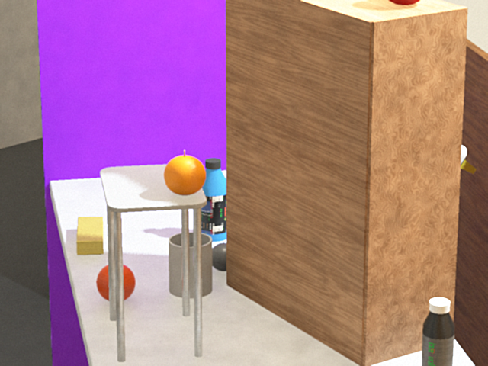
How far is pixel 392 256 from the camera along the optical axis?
2408mm

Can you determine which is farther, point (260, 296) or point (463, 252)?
point (463, 252)

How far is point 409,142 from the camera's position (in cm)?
236.4

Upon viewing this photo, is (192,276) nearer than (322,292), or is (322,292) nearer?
(322,292)

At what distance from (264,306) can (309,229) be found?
0.22 meters

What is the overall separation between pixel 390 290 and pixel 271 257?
0.26 m

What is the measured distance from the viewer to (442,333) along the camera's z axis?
2.35 m

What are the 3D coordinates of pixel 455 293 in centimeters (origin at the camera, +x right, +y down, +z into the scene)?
(45.5, 23.9, 340.0)

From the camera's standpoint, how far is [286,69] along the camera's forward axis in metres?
2.48

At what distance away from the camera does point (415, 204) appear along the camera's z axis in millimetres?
2405

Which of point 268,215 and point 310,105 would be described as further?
point 268,215

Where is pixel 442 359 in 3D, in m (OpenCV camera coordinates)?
(0.298, 0.265, 2.369)

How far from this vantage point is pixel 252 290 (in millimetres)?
2681

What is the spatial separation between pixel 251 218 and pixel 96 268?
1.135 ft

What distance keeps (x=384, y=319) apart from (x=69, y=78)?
3.504 feet

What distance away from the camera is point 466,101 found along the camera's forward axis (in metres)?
3.25

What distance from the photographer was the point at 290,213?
2.54 meters

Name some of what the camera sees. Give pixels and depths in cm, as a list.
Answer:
- bottle [214, 201]: 292.8 cm
